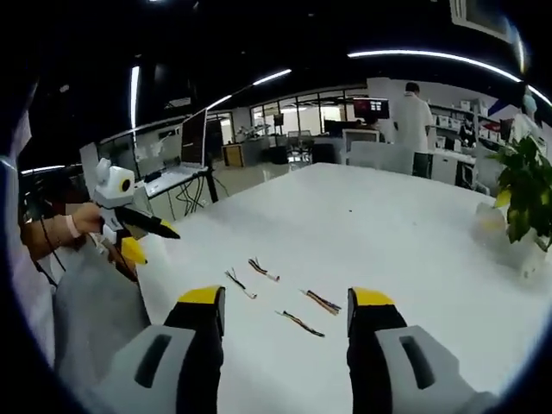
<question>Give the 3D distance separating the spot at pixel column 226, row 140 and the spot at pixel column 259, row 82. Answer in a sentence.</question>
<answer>The distance from the spot at pixel column 226, row 140 to the spot at pixel column 259, row 82 is 86.6 inches.</answer>
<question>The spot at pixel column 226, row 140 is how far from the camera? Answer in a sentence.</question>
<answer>The camera sees the spot at pixel column 226, row 140 at a depth of 213.7 inches.</answer>
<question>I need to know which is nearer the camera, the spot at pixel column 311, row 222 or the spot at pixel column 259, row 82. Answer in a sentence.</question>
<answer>For the spot at pixel column 311, row 222 versus the spot at pixel column 259, row 82, closer to the camera is the spot at pixel column 311, row 222.</answer>
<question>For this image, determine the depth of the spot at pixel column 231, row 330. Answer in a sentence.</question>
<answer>The depth of the spot at pixel column 231, row 330 is 9.1 inches.</answer>
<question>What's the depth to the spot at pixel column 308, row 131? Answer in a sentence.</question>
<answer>The spot at pixel column 308, row 131 has a depth from the camera of 209.0 inches.</answer>
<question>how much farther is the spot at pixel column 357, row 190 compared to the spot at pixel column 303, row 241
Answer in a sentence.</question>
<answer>The offset in depth of the spot at pixel column 357, row 190 relative to the spot at pixel column 303, row 241 is 10.5 inches.</answer>
